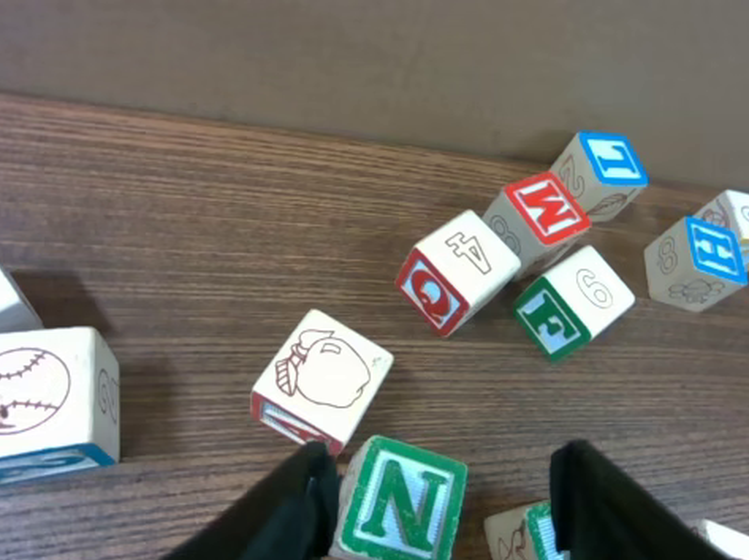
The horizontal offset in the image from the tool tip to the whitish wooden cube located at x=32, y=413 is 9.8 centimetres to the left.
In the gripper's forward direction, the gap from the tips to the whitish wooden cube located at x=32, y=413 measures 2.4 centimetres.
